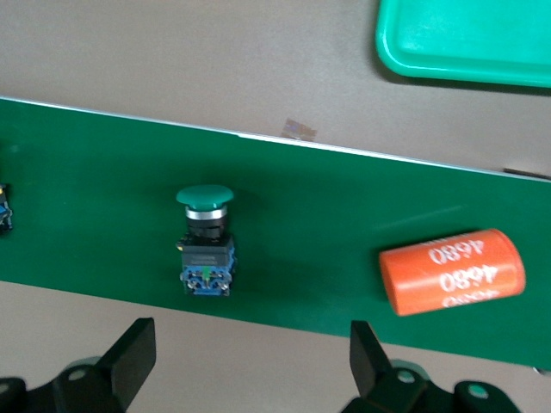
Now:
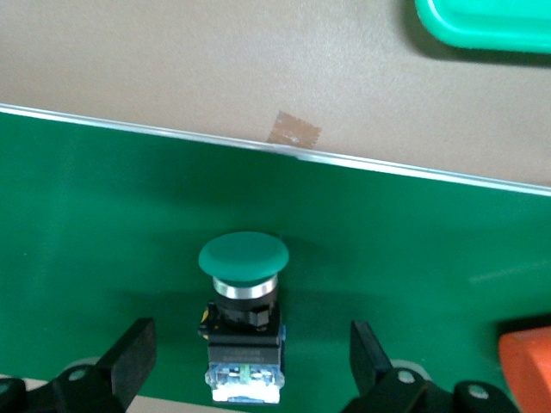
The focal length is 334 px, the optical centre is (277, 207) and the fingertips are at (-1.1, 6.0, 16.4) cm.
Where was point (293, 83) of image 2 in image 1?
[297, 99]
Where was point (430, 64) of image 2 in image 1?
[391, 86]
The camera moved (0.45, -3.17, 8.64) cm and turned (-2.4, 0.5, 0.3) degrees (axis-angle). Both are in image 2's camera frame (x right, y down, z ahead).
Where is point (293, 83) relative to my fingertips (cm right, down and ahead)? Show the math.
Same point in image 1: (297, 99)
Lens distortion: small
Corrected for the turn = (297, 99) rotated by (2.4, -0.5, -0.3) degrees = (294, 83)
Disparity in x = 294 - 293 = 1 px, too small to triangulate
Depth by eye ≈ 20.4 cm
Right of the camera = (x - centre x) · depth / focal length = (293 - 277) · 20.4 / 334 = 1.0 cm
Down from the camera = (y - centre y) · depth / focal length = (83 - 207) · 20.4 / 334 = -7.6 cm
Offset = (right, down, depth) - fingertips = (1.0, -7.6, 20.4) - (-1.1, 6.0, 16.4) = (2.1, -13.6, 4.0) cm
Would the fingertips close on that exact spot? no
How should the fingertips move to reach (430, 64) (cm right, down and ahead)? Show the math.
Same point in image 1: (391, 86)
Lens distortion: small
Corrected for the turn = (391, 86) rotated by (2.4, -0.5, -0.3) degrees = (389, 70)
Disparity in x = 389 - 430 = -41 px
Pixels from centre = 389 - 277 = 112 px
Depth = (focal length · move right - pixels from centre · move ahead) / disparity = (334 · 0.45 - 112 · 8.64) / (-41) = (150.3 - 967.68) / (-41) = -817.38 / (-41) = 19.9 cm
Right of the camera = (x - centre x) · depth / focal length = (430 - 277) · 19.9 / 334 = 9.1 cm
Down from the camera = (y - centre y) · depth / focal length = (64 - 207) · 19.9 / 334 = -8.5 cm
Offset = (right, down, depth) - fingertips = (9.1, -8.5, 19.9) - (-1.1, 6.0, 16.4) = (10.2, -14.5, 3.5) cm
Would the fingertips close on that exact spot? no
